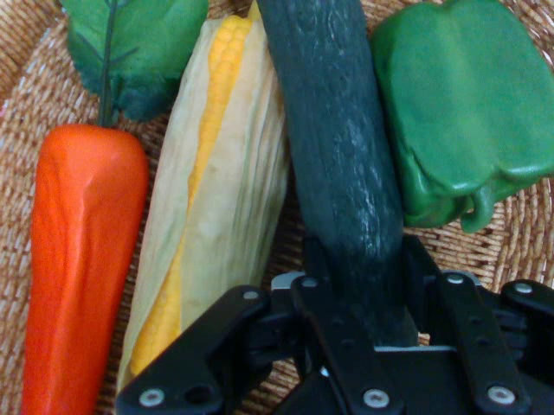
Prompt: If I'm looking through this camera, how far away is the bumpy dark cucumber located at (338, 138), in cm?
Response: Looks like 18.1 cm.

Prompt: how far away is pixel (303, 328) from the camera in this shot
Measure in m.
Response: Around 0.135 m.

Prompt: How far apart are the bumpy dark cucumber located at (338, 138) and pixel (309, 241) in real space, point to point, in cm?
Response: Estimated: 3.8 cm.

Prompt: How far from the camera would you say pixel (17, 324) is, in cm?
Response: The camera is 23.3 cm from pixel (17, 324).

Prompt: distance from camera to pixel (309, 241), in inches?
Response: The camera is 7.3 in from pixel (309, 241).

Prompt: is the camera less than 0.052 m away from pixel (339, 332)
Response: no

